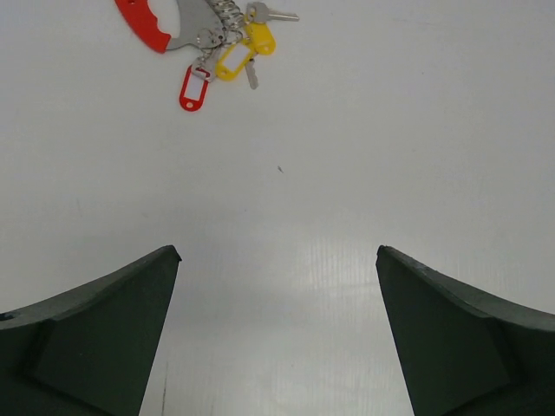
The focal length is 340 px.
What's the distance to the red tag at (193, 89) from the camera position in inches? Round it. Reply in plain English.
That's 13 inches.
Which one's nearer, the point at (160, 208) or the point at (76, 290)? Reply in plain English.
The point at (76, 290) is closer.
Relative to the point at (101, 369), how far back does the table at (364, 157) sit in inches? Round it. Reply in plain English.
10 inches behind.
